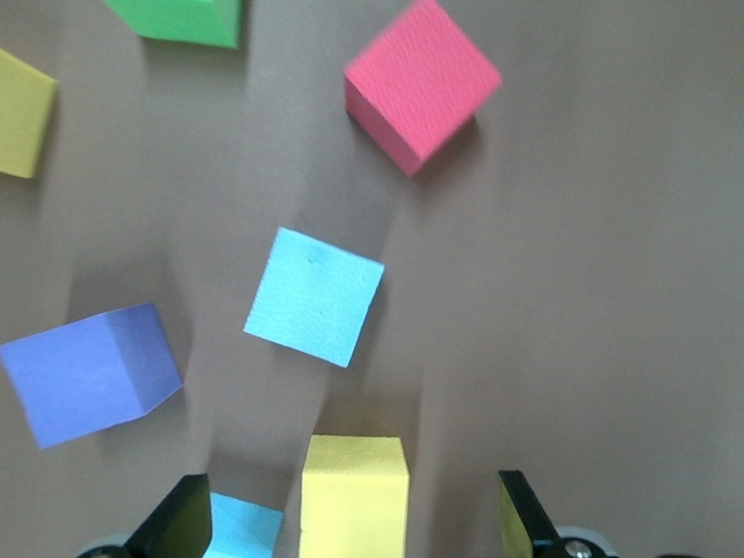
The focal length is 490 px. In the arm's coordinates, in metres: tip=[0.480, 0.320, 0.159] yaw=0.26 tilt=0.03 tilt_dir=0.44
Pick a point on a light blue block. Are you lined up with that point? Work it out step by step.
Light blue block: at (317, 288)
Where the gripper would land: (359, 366)
Error right in the picture ≈ -0.021 m
Error up in the picture ≈ 0.057 m
Picture right, in the arm's axes = (cos(yaw), sin(yaw)) = (cos(0.26), sin(0.26)) = (0.966, 0.257)
Picture up, in the arm's axes = (-sin(yaw), cos(yaw)) = (-0.257, 0.966)
Move = error right × picture right + error up × picture up = -0.021 × (0.966, 0.257) + 0.057 × (-0.257, 0.966) = (-0.035, 0.050) m
Target = tip + move = (0.480, 0.320) + (-0.035, 0.050) = (0.445, 0.370) m
Distance to move = √((-0.035)² + 0.050²) = 0.061 m
Lined up (within 0.02 m)? 0.061 ≥ 0.02, so no
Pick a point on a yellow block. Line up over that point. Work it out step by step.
Yellow block: at (19, 94)
Where the gripper would land: (359, 366)
Error right in the picture ≈ -0.189 m
Error up in the picture ≈ 0.167 m
Picture right, in the arm's axes = (cos(yaw), sin(yaw)) = (cos(0.26), sin(0.26)) = (0.966, 0.257)
Picture up, in the arm's axes = (-sin(yaw), cos(yaw)) = (-0.257, 0.966)
Move = error right × picture right + error up × picture up = -0.189 × (0.966, 0.257) + 0.167 × (-0.257, 0.966) = (-0.225, 0.113) m
Target = tip + move = (0.480, 0.320) + (-0.225, 0.113) = (0.255, 0.433) m
Distance to move = √((-0.225)² + 0.113²) = 0.252 m
Lined up to begin with (within 0.02 m)? 0.252 ≥ 0.02, so no
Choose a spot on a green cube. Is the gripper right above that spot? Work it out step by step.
Green cube: at (200, 21)
Where the gripper would land: (359, 366)
Error right in the picture ≈ -0.084 m
Error up in the picture ≈ 0.203 m
Picture right, in the arm's axes = (cos(yaw), sin(yaw)) = (cos(0.26), sin(0.26)) = (0.966, 0.257)
Picture up, in the arm's axes = (-sin(yaw), cos(yaw)) = (-0.257, 0.966)
Move = error right × picture right + error up × picture up = -0.084 × (0.966, 0.257) + 0.203 × (-0.257, 0.966) = (-0.133, 0.175) m
Target = tip + move = (0.480, 0.320) + (-0.133, 0.175) = (0.347, 0.495) m
Distance to move = √((-0.133)² + 0.175²) = 0.220 m
Lined up (within 0.02 m)? 0.220 ≥ 0.02, so no
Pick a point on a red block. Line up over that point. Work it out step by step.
Red block: at (421, 78)
Where the gripper would land: (359, 366)
Error right in the picture ≈ 0.035 m
Error up in the picture ≈ 0.164 m
Picture right, in the arm's axes = (cos(yaw), sin(yaw)) = (cos(0.26), sin(0.26)) = (0.966, 0.257)
Picture up, in the arm's axes = (-sin(yaw), cos(yaw)) = (-0.257, 0.966)
Move = error right × picture right + error up × picture up = 0.035 × (0.966, 0.257) + 0.164 × (-0.257, 0.966) = (-0.008, 0.167) m
Target = tip + move = (0.480, 0.320) + (-0.008, 0.167) = (0.472, 0.487) m
Distance to move = √((-0.008)² + 0.167²) = 0.167 m
Lined up to begin with (within 0.02 m)? 0.167 ≥ 0.02, so no
